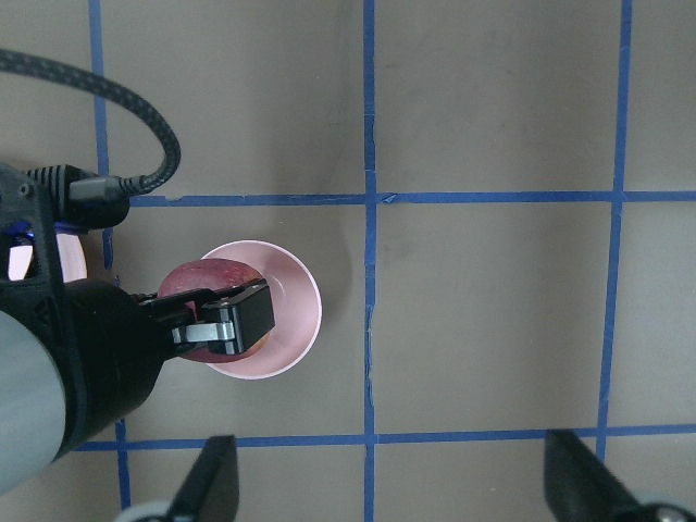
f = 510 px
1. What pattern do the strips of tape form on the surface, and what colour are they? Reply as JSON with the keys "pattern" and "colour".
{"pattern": "grid", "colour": "blue"}
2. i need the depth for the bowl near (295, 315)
It's about 18.9 in away.
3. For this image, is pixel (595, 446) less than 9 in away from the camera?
No
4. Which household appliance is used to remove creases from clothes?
An iron
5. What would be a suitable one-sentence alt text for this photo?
A robot arm reaches in from the left to a red apple at a pink bowl, on a surface marked with blue tape.
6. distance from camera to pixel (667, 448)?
I'd estimate 20.5 in.
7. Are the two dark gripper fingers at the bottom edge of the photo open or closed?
Open, spread wide apart
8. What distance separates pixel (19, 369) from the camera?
Estimated at 7.3 in.
